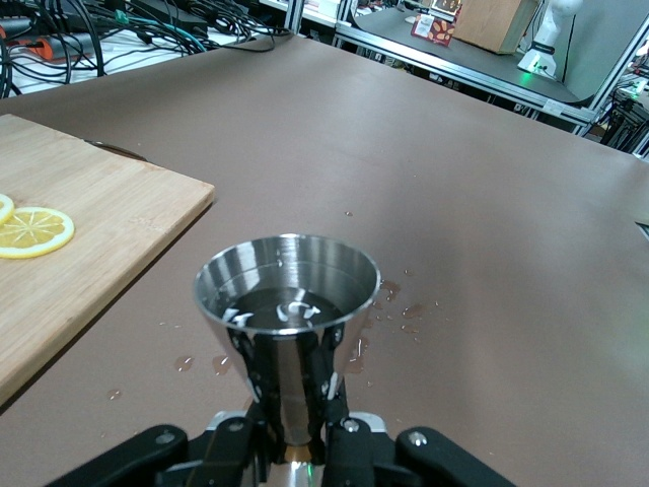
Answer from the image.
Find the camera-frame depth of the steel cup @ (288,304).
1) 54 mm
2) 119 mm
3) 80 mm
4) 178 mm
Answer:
2
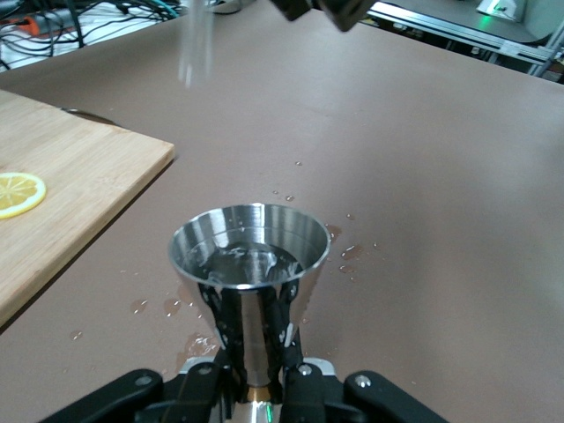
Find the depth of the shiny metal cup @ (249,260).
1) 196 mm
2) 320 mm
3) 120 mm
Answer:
3
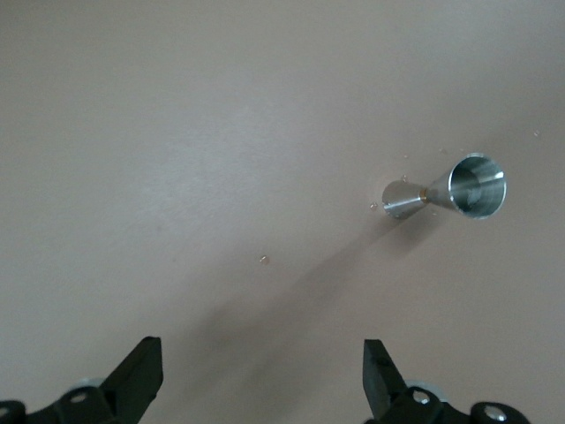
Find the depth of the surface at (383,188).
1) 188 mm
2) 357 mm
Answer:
2
